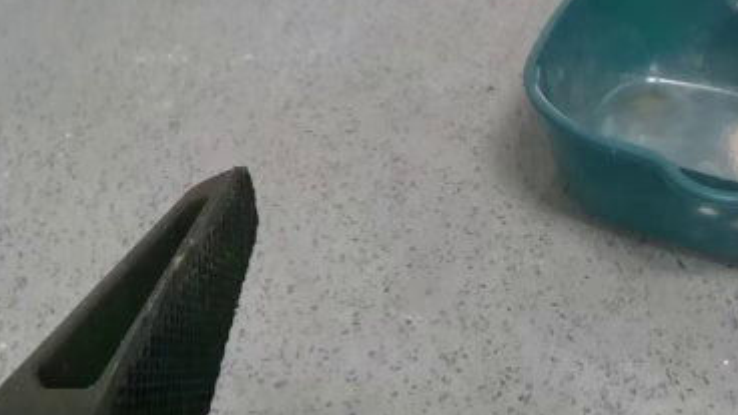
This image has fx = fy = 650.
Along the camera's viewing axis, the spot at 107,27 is 55.2 cm out.
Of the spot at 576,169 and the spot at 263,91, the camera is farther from the spot at 263,91.
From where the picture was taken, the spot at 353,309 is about 32.7 cm away.
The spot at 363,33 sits 51.5 cm from the camera.
